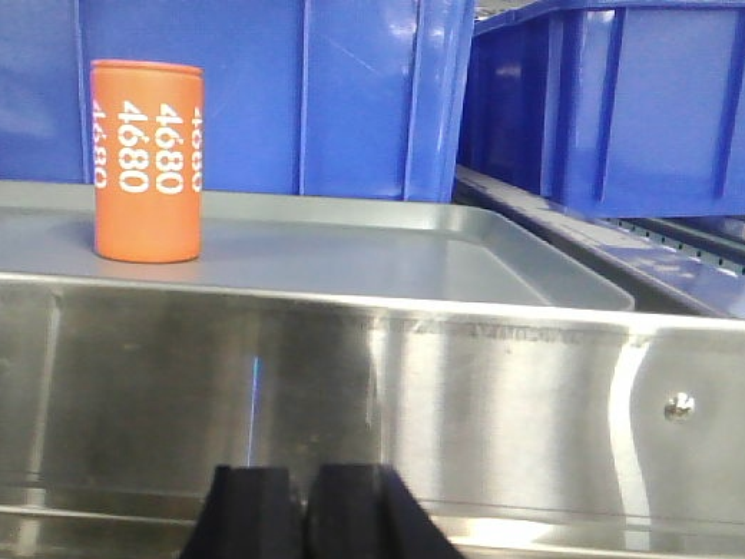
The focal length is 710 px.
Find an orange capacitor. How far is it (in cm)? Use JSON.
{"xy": [148, 103], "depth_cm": 28.8}
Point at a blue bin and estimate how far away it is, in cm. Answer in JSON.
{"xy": [609, 108], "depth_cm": 56.1}
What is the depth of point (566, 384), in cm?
19.9
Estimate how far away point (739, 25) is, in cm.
54.1
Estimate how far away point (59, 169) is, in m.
0.455
